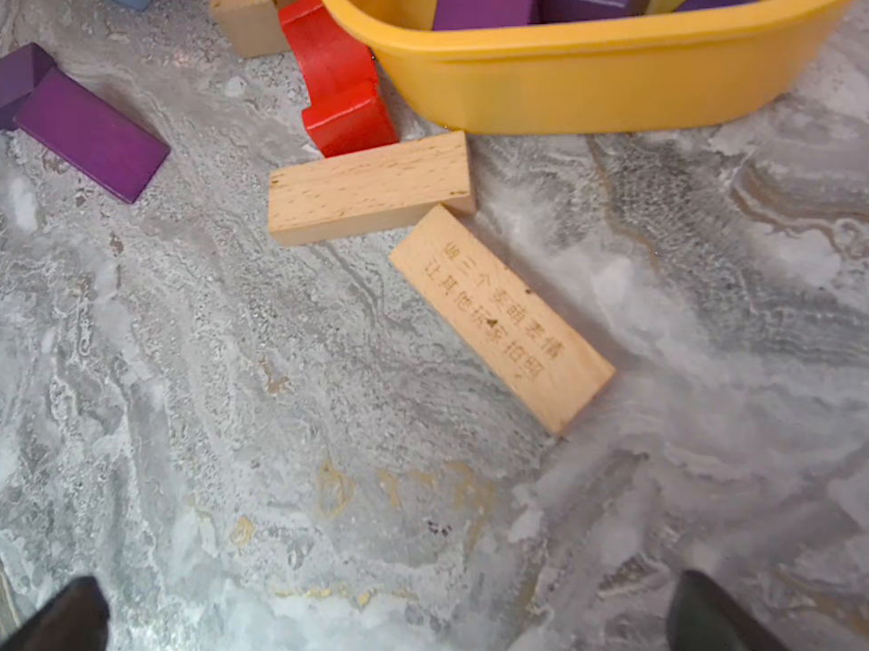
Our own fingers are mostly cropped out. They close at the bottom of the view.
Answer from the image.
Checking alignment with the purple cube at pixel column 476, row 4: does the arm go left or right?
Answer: right
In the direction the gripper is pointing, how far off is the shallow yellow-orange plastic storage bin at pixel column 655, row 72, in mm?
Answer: The shallow yellow-orange plastic storage bin at pixel column 655, row 72: 105 mm.
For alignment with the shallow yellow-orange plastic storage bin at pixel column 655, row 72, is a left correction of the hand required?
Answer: No.
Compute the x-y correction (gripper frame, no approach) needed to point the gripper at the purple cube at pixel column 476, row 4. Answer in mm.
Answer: In gripper coordinates, pointing the fingers straight at the purple cube at pixel column 476, row 4 calls for a shift of 31 mm to the right and 70 mm up.
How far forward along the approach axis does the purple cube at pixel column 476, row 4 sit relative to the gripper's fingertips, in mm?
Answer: Roughly 154 mm.
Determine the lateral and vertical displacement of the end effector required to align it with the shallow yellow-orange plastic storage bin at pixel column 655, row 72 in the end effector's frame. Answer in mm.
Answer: To line the gripper up with the shallow yellow-orange plastic storage bin at pixel column 655, row 72 in its own frame, it should move 73 mm to the right and 59 mm up.
